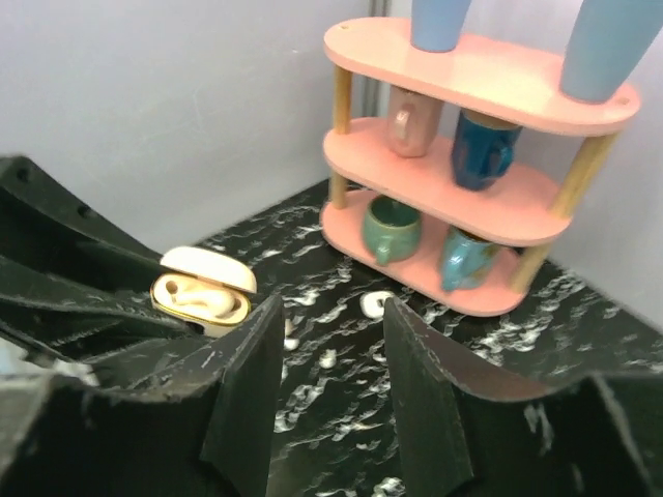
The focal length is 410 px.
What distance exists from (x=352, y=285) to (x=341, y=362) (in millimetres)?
151

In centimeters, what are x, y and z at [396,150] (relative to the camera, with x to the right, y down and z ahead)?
(9.6, -16.1, 64.0)

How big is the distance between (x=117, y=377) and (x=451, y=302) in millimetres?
524

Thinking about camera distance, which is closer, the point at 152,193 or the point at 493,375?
the point at 493,375

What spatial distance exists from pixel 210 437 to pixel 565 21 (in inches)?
27.52

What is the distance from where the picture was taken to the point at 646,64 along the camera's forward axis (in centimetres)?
51.9

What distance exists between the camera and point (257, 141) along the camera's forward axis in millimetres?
787

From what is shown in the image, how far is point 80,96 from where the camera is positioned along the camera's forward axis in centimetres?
55.1

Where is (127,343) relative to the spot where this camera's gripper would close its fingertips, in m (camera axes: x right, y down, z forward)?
(-0.119, 0.033, 0.085)

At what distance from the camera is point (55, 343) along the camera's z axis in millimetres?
219

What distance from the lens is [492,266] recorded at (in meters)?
0.711

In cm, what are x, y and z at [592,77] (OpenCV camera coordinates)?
(26.7, -18.3, 41.7)

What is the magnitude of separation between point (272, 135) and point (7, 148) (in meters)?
0.423

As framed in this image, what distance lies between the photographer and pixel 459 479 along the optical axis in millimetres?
66

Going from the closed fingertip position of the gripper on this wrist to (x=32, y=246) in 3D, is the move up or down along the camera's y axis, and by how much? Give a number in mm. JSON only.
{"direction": "up", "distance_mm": 23}

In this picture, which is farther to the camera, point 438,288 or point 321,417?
point 438,288

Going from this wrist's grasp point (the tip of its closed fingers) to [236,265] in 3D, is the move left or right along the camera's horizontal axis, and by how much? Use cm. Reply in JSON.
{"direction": "left", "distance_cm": 5.2}

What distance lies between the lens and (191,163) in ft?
2.366

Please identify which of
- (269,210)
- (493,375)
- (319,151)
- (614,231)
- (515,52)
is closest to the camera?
(493,375)

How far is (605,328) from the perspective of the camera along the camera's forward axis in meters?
0.666

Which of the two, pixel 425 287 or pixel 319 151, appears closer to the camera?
pixel 425 287

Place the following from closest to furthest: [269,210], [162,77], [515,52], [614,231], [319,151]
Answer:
[515,52] < [162,77] < [614,231] < [269,210] < [319,151]

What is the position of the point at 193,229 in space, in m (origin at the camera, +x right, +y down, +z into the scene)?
(-0.278, -0.046, 0.791)

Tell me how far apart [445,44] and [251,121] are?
38.3cm

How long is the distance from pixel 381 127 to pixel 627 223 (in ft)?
1.387

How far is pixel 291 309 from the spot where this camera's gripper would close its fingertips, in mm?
540

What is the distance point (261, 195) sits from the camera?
85.5 centimetres
